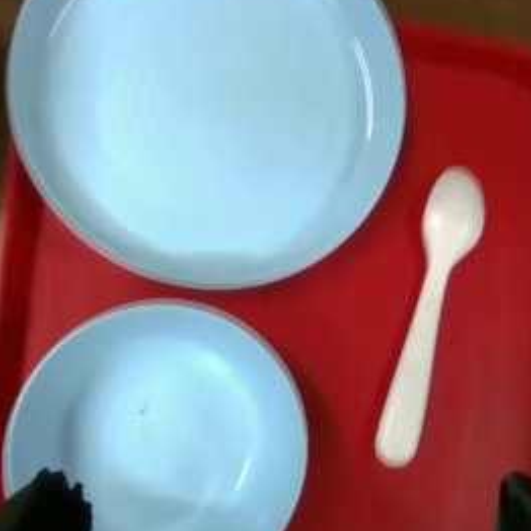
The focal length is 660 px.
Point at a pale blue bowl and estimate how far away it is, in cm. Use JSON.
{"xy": [155, 454], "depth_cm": 30.5}
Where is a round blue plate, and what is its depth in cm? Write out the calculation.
Position in the image: (205, 90)
Endpoints: (9, 98), (404, 98)
Size in pixels = 404 − 9 = 395 px
Actual size ≈ 18.5 cm
Depth = focal length × actual size / size in pixels = 660 × 18.5 / 395 = 30.9 cm
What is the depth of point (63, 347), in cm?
26.3
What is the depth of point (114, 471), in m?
0.30
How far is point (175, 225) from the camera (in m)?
0.32
